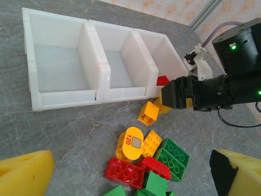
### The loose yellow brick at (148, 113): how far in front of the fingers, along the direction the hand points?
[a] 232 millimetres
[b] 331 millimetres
a

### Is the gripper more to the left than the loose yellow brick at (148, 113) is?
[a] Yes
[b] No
a

